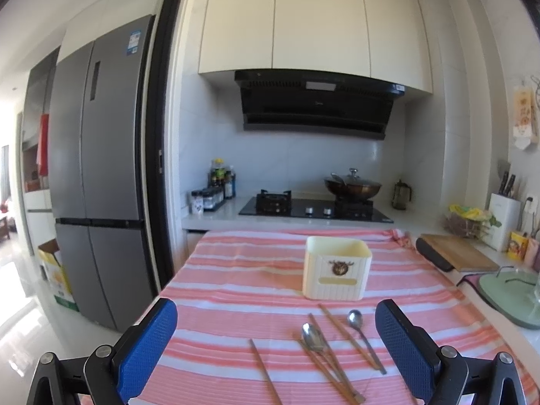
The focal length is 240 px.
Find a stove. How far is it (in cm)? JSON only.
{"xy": [267, 203], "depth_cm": 121.1}
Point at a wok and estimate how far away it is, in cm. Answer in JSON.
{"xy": [352, 187], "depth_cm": 109.8}
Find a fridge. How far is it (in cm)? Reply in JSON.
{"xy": [103, 236], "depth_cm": 101.5}
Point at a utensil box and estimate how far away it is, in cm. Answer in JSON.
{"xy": [337, 264], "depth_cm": 53.1}
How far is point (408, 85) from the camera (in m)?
0.920
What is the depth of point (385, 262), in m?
0.766
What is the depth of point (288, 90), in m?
1.129
